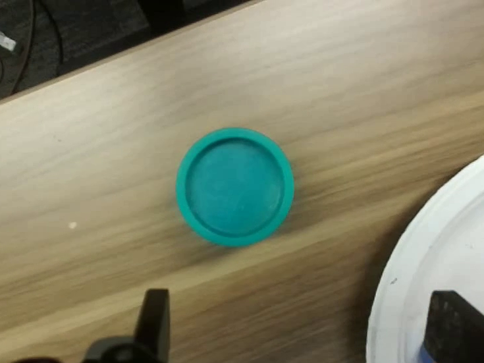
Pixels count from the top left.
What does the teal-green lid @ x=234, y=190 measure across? 0.050 metres
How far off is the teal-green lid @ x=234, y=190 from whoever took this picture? 0.212 metres
